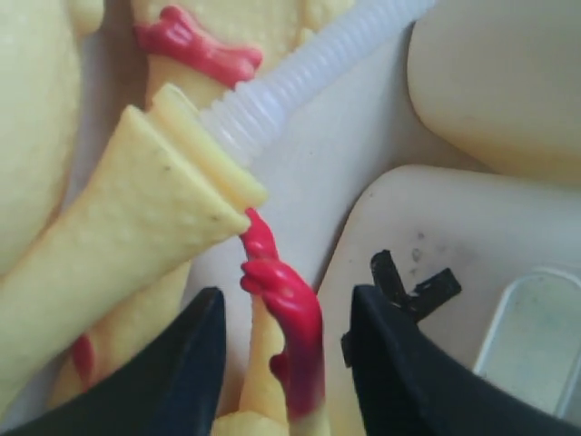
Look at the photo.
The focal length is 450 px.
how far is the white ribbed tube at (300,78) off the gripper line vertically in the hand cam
61 mm up
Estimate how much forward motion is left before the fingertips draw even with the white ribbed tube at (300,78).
11 mm
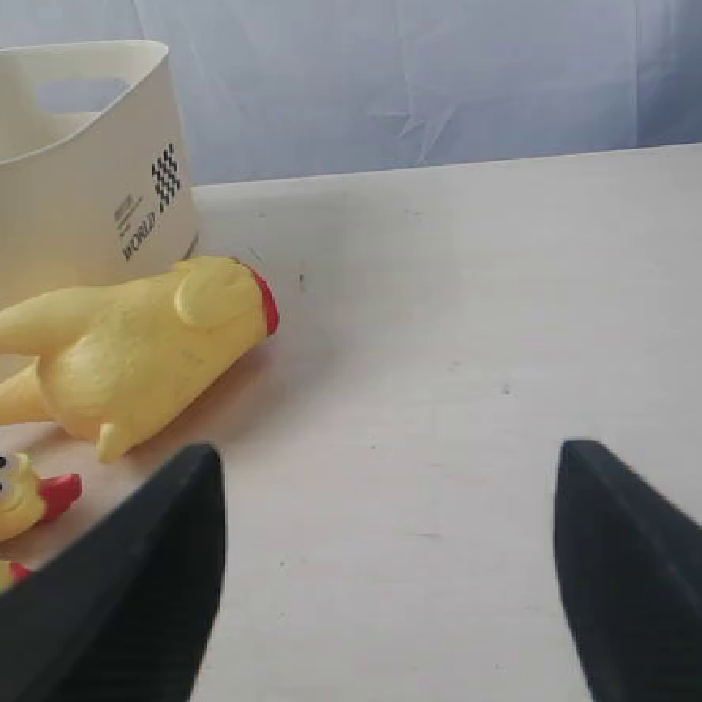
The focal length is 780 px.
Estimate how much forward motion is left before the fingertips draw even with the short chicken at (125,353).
238 mm
